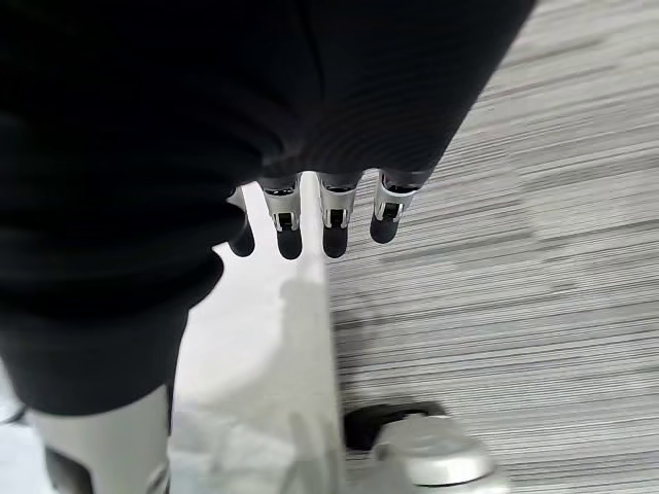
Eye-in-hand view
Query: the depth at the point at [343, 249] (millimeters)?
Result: It's about 208mm away.
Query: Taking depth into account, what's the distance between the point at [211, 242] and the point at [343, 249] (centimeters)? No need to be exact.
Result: It's about 15cm.
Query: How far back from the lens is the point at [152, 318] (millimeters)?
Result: Its depth is about 54mm.
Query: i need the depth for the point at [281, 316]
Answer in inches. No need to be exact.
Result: That's 11in.
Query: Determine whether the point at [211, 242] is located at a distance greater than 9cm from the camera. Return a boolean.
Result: False
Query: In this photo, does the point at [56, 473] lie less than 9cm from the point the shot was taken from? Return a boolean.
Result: True
